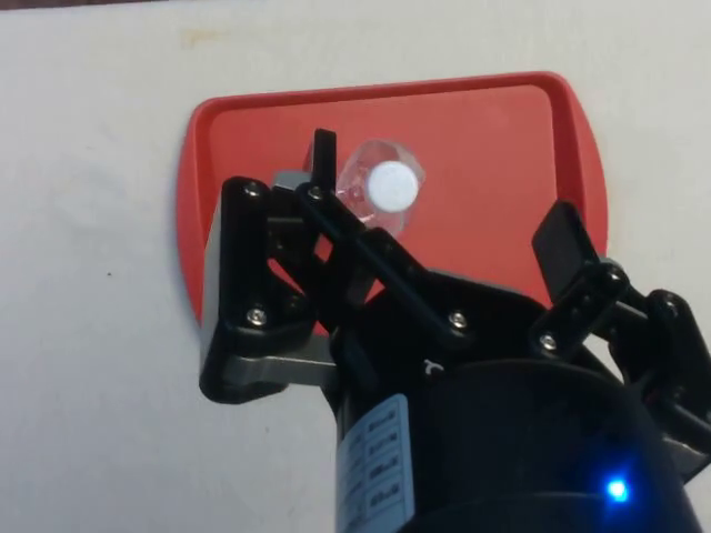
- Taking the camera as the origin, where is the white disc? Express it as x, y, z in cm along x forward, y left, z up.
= (41.6, -2.2, 5.7)
